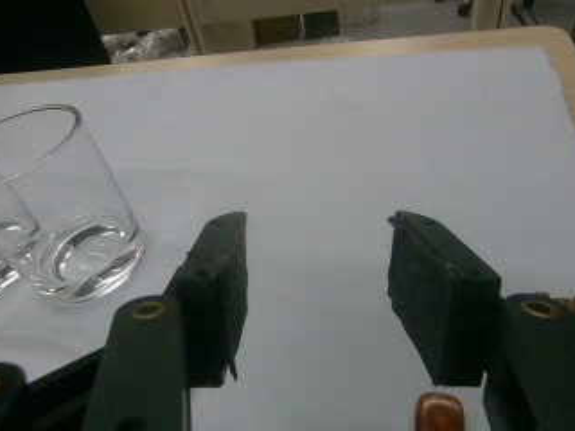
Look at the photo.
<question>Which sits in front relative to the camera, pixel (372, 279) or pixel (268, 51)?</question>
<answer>pixel (372, 279)</answer>
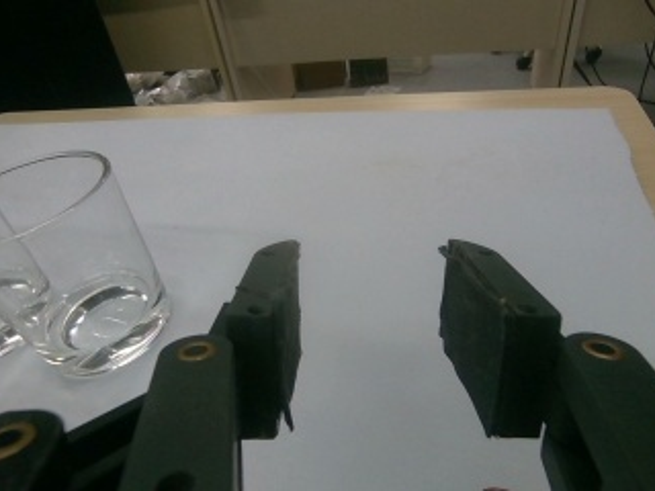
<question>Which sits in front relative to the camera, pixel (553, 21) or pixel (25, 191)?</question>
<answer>pixel (25, 191)</answer>
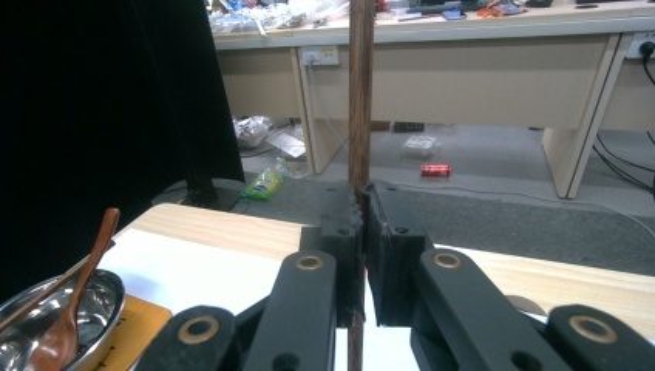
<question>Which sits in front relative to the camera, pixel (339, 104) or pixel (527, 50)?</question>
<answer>pixel (527, 50)</answer>
